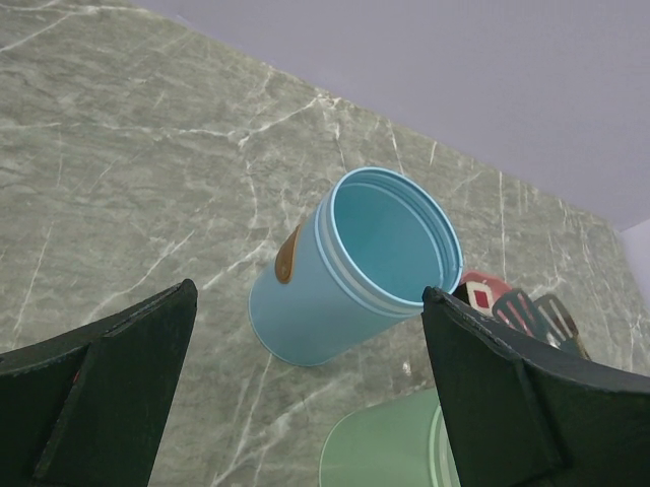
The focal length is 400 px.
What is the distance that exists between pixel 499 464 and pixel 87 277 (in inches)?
12.29

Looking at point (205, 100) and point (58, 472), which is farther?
point (205, 100)

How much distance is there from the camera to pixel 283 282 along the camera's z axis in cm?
28.6

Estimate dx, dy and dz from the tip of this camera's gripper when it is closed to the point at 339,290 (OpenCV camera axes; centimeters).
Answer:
(1.6, 0.9, 9.0)

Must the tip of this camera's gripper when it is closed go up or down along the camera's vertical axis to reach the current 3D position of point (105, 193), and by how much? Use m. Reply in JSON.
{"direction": "up", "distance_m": 0.064}

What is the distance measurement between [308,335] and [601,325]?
565mm

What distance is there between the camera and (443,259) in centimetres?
29.2

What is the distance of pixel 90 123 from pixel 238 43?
0.765 feet

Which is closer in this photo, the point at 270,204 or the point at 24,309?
the point at 24,309

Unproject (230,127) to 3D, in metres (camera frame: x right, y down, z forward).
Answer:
(-0.105, -0.134, 0.447)

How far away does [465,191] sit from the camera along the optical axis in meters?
0.61

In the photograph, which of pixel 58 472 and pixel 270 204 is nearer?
pixel 58 472

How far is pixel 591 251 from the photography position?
72.5 cm

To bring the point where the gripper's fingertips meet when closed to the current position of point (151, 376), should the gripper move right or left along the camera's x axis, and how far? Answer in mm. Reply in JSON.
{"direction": "left", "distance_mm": 43}

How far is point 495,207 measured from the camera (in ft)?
2.08

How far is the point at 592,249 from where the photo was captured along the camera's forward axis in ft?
2.40

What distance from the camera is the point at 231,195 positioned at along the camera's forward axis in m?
0.40

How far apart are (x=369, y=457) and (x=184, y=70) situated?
0.44 m

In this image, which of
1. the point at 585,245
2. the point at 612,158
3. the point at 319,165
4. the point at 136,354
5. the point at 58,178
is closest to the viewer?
the point at 136,354

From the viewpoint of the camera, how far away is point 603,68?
21.30 inches

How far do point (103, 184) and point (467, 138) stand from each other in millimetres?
537

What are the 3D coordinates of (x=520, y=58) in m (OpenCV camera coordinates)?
(0.265, -0.253, 0.530)

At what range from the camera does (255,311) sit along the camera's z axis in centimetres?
33.8

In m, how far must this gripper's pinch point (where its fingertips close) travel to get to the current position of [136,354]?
0.06

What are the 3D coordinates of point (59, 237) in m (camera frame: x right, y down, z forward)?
(-0.207, -0.006, 0.308)

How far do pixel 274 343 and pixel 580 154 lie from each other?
2.090 ft

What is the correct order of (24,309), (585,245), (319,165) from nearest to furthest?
(24,309) → (319,165) → (585,245)
